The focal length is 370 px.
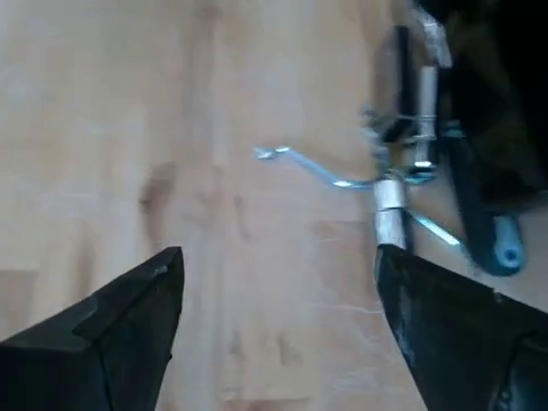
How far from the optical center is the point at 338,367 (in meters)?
0.174

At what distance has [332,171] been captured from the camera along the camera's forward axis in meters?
0.205

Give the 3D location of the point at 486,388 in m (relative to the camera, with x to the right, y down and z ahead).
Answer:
(0.037, 0.032, 0.068)

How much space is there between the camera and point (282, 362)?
0.171 metres

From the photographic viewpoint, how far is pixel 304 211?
195mm

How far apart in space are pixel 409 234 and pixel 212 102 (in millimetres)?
128

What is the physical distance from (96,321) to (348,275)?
5.68 inches

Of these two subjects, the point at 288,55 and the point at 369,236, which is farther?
the point at 288,55

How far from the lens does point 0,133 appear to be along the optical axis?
183mm

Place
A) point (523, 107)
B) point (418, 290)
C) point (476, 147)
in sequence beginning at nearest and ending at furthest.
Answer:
point (418, 290), point (523, 107), point (476, 147)

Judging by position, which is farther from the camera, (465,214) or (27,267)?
(465,214)

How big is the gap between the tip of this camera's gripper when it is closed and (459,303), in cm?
5.0

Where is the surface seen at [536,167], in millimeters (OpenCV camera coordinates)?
(98, -14, 146)

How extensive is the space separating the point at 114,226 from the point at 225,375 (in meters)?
0.088

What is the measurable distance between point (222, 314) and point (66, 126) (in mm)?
129

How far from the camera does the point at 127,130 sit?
19.4cm

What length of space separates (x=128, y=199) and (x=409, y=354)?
0.477 ft

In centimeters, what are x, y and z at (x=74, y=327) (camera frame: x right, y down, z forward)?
(-3.4, 2.0, 6.0)

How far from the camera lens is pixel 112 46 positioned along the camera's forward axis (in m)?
0.210

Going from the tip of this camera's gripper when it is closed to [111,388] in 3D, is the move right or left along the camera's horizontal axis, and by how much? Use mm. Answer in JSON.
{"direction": "left", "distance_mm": 29}

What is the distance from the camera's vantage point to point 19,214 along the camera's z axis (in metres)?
0.172

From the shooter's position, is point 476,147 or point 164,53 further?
point 164,53

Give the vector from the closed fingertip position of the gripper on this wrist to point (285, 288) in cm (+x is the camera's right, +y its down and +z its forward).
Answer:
(0.4, 2.3, 7.2)

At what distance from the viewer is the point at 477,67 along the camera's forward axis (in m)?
0.177

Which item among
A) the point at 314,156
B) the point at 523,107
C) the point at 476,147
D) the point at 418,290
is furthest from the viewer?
the point at 314,156

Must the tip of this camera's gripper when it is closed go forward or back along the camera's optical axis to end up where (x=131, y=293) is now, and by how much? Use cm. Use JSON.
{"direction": "back", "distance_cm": 3.7}

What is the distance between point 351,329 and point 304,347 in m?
0.024
